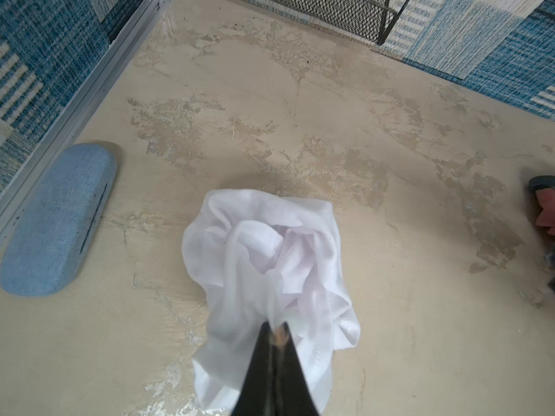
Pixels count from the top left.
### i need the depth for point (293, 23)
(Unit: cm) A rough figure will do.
43 cm.

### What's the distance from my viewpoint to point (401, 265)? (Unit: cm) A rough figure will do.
32 cm.

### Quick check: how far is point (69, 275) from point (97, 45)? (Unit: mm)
361 mm.

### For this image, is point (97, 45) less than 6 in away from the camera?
No.

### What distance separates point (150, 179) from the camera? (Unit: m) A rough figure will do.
0.30 m.

